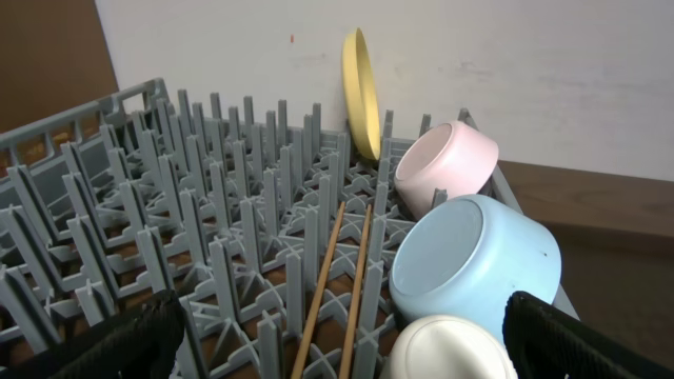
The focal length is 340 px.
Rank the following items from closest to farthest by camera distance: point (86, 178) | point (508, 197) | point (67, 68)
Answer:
point (508, 197), point (86, 178), point (67, 68)

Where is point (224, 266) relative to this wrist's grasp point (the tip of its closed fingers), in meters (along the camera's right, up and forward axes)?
(-0.079, -0.019, 0.142)

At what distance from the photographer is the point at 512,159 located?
58.8 cm

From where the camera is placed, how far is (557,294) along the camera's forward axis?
7.78 inches

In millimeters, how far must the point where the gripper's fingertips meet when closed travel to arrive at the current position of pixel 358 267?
230

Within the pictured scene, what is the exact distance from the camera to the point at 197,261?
1.041 ft

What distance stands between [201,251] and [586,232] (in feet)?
1.423

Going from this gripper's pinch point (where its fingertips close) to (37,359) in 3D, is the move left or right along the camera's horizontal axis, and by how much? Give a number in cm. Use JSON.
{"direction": "left", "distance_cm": 5.1}

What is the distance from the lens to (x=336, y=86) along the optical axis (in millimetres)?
584

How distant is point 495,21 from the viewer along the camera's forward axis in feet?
1.624

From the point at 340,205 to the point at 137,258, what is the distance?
0.223 meters

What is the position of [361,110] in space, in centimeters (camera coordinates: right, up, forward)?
(2.7, 9.8, 41.7)

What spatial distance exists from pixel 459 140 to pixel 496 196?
0.215 feet

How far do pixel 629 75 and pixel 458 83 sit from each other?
0.792ft

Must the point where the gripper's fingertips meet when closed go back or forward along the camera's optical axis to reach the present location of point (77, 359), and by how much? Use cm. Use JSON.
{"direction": "back", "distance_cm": 3.6}

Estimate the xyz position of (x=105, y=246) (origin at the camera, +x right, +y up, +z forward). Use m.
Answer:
(-0.233, -0.056, 0.338)

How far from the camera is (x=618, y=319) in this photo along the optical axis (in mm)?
306

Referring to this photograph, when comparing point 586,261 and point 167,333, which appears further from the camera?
point 586,261

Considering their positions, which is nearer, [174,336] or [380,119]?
[174,336]

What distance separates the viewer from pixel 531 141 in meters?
0.568

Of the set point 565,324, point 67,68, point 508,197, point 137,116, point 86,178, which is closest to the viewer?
point 565,324

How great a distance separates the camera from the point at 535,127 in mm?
556

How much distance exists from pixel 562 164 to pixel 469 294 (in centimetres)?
50.0

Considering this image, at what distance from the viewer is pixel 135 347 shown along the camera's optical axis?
2.97 inches

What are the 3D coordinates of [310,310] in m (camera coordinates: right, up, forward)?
(-0.024, -0.097, 0.276)

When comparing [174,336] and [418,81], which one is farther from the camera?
[418,81]

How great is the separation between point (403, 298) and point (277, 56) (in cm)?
48.3
